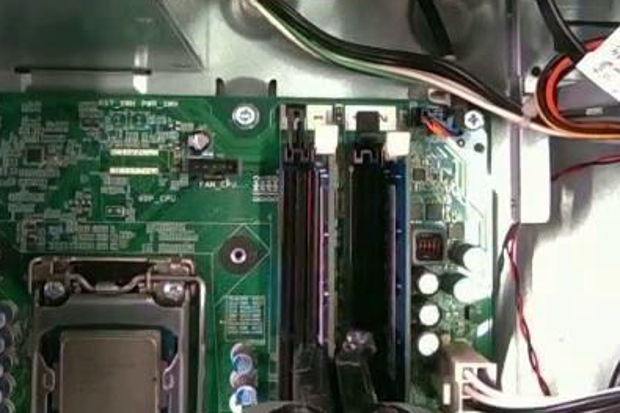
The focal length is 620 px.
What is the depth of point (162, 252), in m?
0.19
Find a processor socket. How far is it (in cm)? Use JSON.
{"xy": [109, 377], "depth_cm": 18.5}
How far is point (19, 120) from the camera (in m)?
0.19
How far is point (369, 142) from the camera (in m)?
0.19
